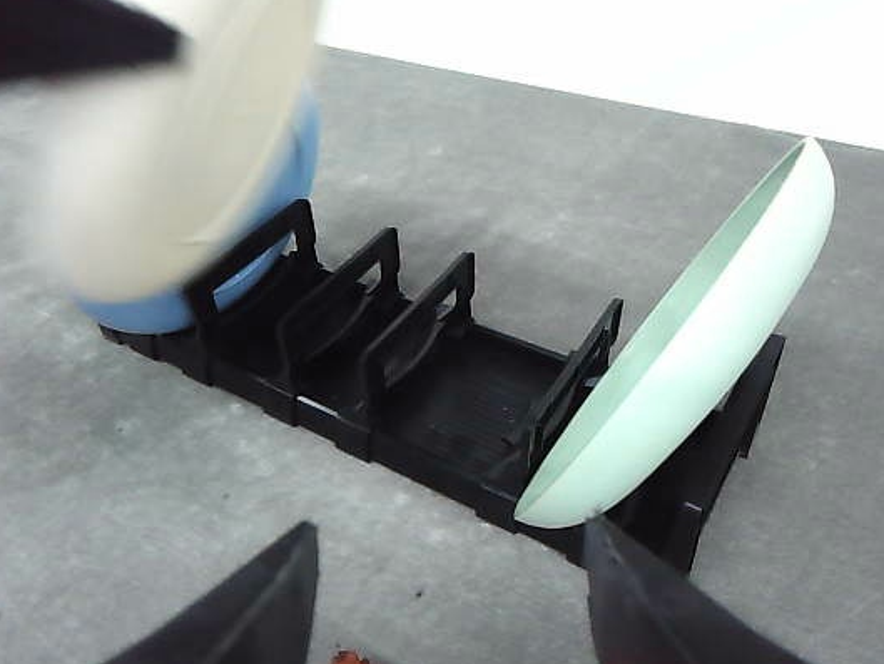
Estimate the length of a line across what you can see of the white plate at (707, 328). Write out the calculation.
True size ≈ 16.7 cm
Edges: (549, 526), (831, 174)
Size in pixels = √((831 − 549)² + (526 − 174)²) = 451 px
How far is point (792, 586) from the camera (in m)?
0.359
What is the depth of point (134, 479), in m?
0.426
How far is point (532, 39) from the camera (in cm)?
75.9
